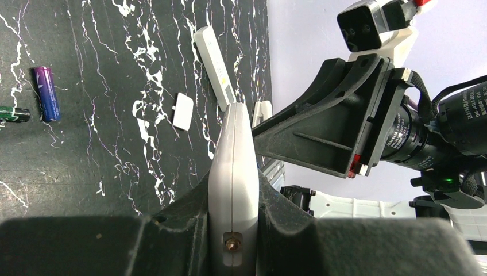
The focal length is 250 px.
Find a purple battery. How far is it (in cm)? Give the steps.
Position in the image: (43, 72)
Endpoints: (42, 66), (52, 120)
Size in the image = √((52 - 42)² + (120 - 66)²) = 55 px
Real size ≈ 4.3 cm
Depth = focal length · real size / size in the image = 250 · 4.3 / 55 = 19.5 cm
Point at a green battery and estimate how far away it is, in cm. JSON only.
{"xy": [12, 114], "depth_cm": 17.6}
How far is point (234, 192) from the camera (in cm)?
8.1
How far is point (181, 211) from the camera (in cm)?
8.5
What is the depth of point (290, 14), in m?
0.764
